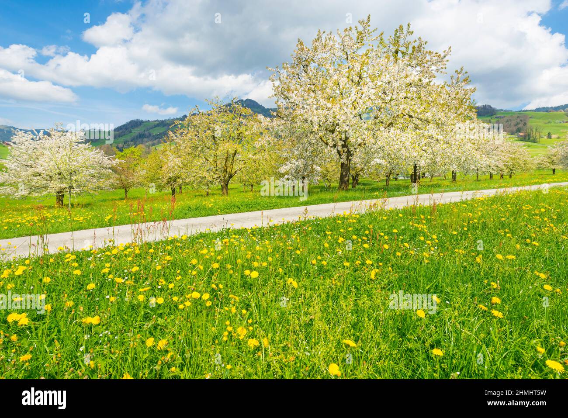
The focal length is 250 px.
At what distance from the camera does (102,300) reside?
132 inches

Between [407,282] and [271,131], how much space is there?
61.4ft

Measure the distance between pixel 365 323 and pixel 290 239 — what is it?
3.47 meters

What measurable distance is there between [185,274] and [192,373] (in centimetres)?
216

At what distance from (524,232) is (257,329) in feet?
25.2

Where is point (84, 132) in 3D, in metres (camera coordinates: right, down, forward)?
(-20.64, -7.96, 26.36)

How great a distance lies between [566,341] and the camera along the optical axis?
2.75m

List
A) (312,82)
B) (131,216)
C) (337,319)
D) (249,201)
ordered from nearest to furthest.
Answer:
(337,319) → (131,216) → (249,201) → (312,82)

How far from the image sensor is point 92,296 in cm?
354

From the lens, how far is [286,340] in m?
2.72

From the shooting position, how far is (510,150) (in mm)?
56438

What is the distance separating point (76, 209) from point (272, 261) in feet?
54.0

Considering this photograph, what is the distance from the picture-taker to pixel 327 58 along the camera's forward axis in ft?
64.5

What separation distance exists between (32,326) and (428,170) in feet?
112

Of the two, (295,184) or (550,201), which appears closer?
(550,201)

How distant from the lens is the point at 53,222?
10.0 m

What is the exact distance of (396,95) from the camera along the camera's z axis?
59.9 feet

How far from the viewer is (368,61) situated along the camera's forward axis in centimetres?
1870

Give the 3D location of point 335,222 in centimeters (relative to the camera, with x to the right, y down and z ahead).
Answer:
(157, 42, 773)
